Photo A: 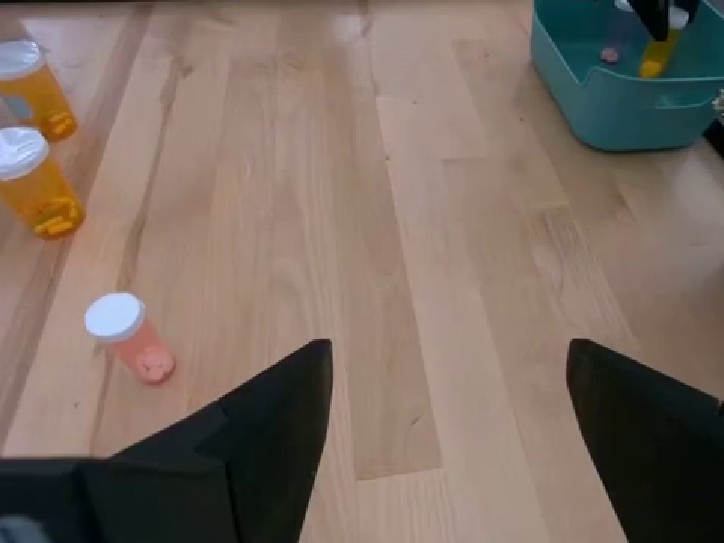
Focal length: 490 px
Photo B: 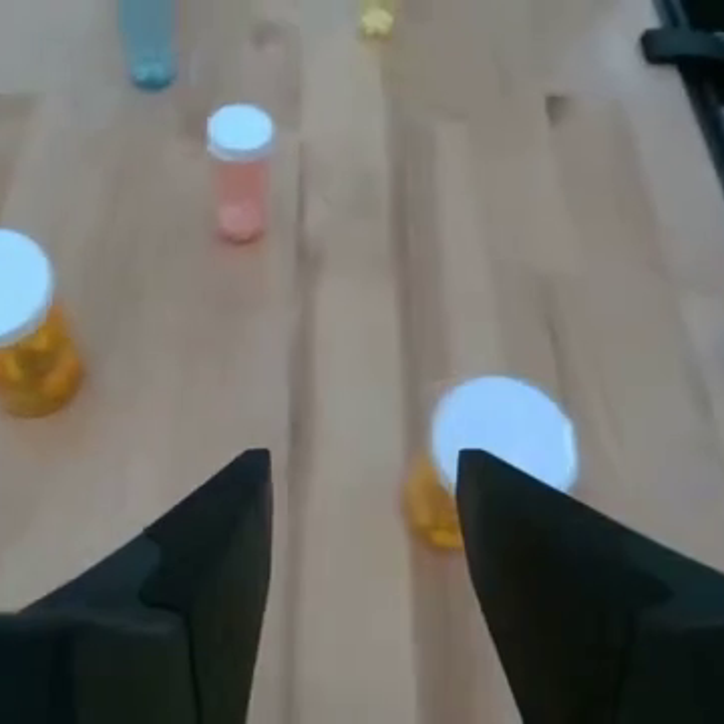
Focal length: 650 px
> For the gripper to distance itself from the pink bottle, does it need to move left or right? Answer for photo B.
right
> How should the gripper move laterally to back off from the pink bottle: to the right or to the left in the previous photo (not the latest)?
right
